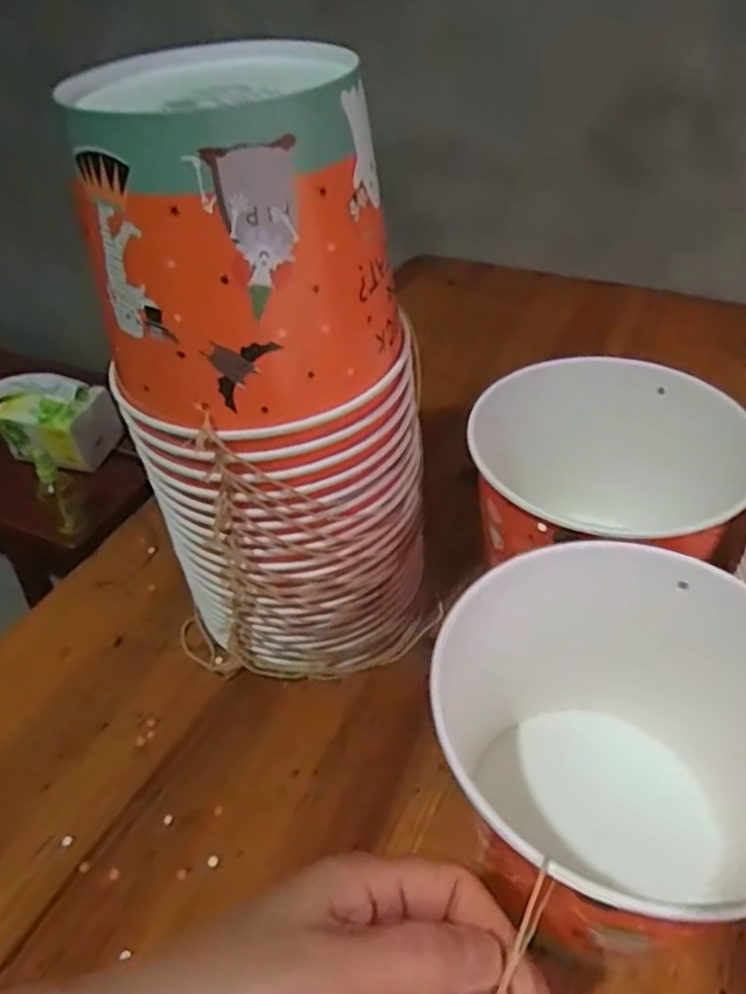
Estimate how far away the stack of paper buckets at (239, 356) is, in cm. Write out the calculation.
Edges: (198, 44), (324, 675)
Actual size ≈ 36.1 cm
Size in the image = √((324 − 198)² + (675 − 44)²) = 643 px
Focal length ≈ 700 px
Depth = focal length × actual size / size in the image = 700 × 36.1 / 643 = 39.3 cm
